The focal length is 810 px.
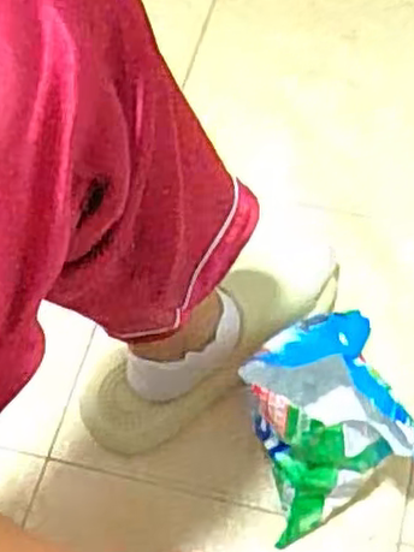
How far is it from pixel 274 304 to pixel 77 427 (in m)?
0.209

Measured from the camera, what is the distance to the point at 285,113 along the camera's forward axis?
901 mm

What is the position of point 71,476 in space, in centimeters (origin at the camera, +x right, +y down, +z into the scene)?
(-11.9, 17.8, 71.7)

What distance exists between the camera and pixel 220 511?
2.280 ft

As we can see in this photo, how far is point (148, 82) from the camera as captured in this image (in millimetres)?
370

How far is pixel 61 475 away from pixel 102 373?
0.320 feet

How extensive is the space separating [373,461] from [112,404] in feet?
0.766

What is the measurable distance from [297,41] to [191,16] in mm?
147

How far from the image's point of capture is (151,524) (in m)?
0.702

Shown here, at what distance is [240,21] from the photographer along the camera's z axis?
991 millimetres

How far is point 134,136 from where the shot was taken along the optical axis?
374 mm

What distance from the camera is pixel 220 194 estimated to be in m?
0.531

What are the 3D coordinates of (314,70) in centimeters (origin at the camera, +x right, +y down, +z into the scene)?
(12.4, -23.5, 93.9)

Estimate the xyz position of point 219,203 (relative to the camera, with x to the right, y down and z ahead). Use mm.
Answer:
(9, -47, 534)

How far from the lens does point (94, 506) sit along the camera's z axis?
0.711 meters

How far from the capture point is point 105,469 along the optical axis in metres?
0.716
